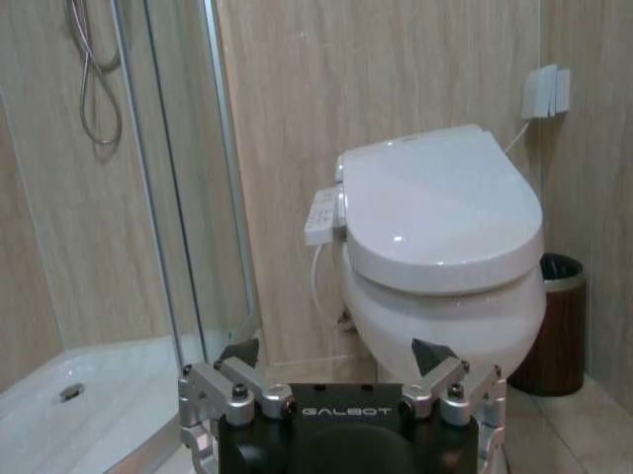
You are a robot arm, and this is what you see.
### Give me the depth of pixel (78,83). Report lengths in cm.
122 centimetres

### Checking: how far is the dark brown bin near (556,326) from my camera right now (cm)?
92 centimetres

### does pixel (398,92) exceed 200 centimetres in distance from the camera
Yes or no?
no

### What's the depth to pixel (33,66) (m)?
1.22 metres

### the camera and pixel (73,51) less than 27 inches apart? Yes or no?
no

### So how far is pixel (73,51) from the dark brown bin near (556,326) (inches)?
70 inches

